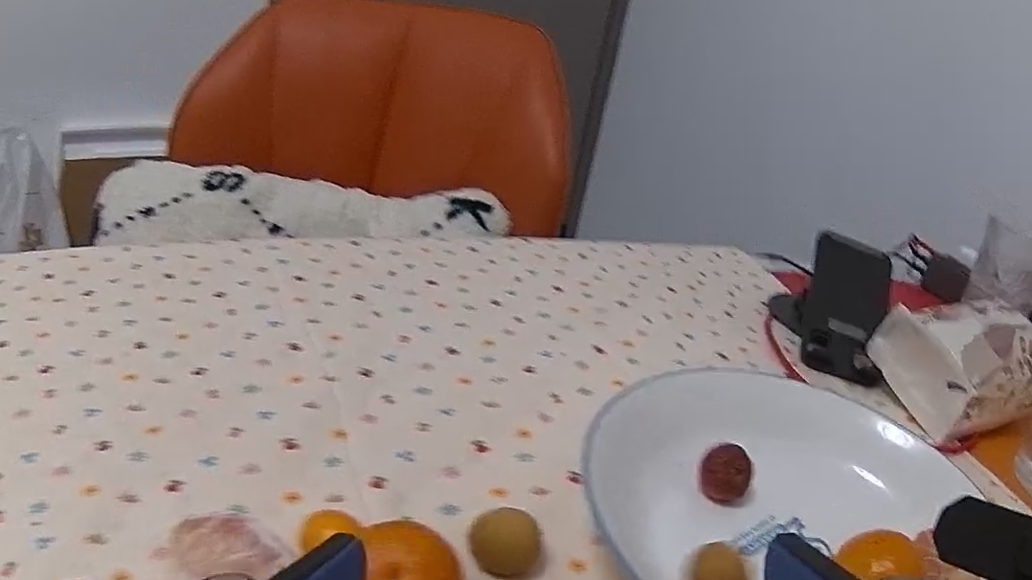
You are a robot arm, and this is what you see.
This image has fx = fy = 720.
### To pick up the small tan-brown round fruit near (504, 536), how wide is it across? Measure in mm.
27 mm

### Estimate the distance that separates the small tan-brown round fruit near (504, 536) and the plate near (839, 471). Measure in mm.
185 mm

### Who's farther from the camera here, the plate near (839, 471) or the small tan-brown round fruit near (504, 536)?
The plate

